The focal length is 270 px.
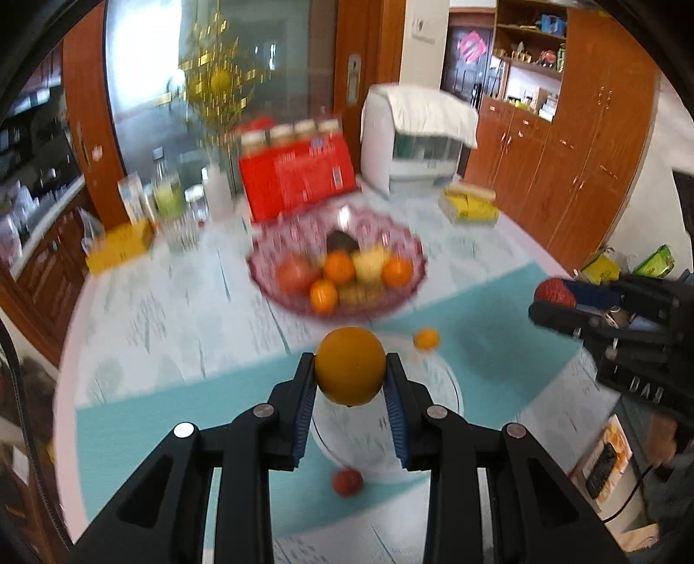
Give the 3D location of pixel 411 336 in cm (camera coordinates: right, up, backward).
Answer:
(9.9, -6.3, -38.5)

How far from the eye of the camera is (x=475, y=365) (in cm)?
35.3

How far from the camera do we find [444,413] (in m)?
0.074

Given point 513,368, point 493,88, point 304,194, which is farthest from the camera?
point 493,88

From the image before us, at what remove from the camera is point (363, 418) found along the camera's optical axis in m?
0.301

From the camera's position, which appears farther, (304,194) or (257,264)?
(304,194)

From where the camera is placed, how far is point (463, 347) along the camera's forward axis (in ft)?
1.226

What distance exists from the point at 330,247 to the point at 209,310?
0.752ft

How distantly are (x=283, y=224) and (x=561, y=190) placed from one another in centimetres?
191.4

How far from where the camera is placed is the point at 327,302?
35.1cm

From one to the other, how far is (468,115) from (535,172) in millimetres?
1477

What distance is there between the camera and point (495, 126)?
1.603m

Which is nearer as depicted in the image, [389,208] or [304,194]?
[304,194]

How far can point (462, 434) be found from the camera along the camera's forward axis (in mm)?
63

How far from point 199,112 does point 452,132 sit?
63.2cm

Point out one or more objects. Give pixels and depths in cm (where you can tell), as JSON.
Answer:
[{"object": "white appliance", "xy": [412, 139], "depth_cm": 54.9}, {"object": "red box", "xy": [299, 178], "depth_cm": 54.2}, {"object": "small orange", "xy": [426, 339], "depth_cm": 35.3}, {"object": "small red fruit", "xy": [347, 482], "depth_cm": 22.5}, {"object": "pink glass fruit bowl", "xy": [404, 247]}]

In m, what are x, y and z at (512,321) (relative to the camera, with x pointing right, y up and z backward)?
(0.297, -0.049, -0.408)

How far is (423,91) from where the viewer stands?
1.612 feet
